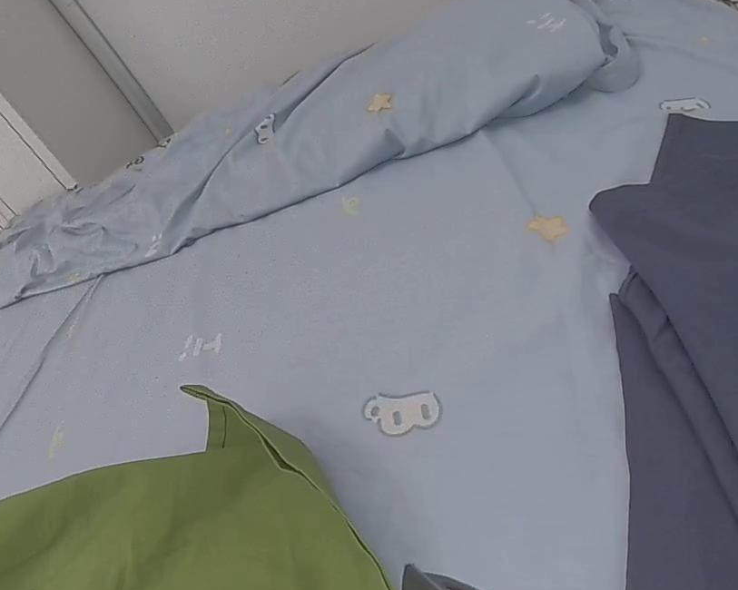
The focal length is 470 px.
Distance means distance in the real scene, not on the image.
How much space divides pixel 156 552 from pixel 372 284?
0.281 meters

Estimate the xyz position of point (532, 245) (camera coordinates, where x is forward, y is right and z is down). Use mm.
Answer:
(396, 131, -40)

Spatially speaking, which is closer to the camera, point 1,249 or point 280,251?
point 280,251

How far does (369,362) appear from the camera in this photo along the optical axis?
36.1 centimetres

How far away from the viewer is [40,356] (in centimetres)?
55.9

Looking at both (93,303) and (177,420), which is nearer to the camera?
(177,420)

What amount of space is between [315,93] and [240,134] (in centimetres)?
12.6

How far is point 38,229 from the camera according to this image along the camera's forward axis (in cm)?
85.5

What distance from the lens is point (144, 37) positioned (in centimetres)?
140.4

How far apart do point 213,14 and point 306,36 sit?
306 millimetres

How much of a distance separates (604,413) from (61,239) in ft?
2.860

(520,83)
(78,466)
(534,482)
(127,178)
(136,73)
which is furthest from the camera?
(136,73)

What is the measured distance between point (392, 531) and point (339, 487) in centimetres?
4.7

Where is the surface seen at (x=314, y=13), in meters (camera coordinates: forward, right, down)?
(1.379, -0.108, -0.865)

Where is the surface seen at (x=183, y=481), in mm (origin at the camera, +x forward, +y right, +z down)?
(295, -123, 131)

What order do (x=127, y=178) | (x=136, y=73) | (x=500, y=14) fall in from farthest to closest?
1. (x=136, y=73)
2. (x=127, y=178)
3. (x=500, y=14)

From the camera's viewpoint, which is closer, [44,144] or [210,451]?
[210,451]

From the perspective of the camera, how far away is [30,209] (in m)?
1.162

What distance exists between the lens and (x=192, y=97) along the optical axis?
1567 millimetres

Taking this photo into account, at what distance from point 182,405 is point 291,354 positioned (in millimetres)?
111

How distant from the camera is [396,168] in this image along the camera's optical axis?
0.570m

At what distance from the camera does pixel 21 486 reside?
372mm

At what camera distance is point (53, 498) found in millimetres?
282
